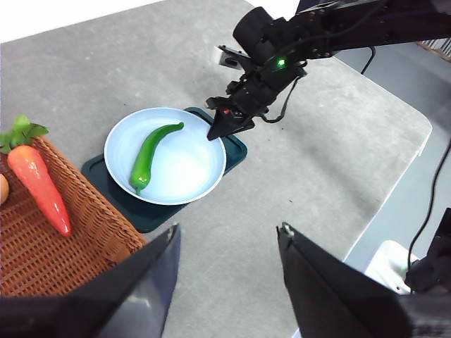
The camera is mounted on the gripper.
Which way must the pepper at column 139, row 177 move to reach the carrot, left or right?
Answer: Left
which way does the pepper need to move to get to the basket at column 43, row 262? left or right?
Answer: Left
Direction in the image for moving the carrot to the basket at column 43, row 262? Answer up or down.
Answer: Down
To get to the pepper, does the basket at column 43, row 262 need to travel up or down in the frame?
Answer: Up
do the fingertips overshoot the basket at column 43, row 262 when the gripper goes 20 in forward?
Answer: Yes
Is 8 in forward too far, in the sense that the gripper's fingertips would go past the carrot?
Answer: No
Is advancing the gripper 6 in too little to take its fingertips up to the pepper?
Answer: Yes
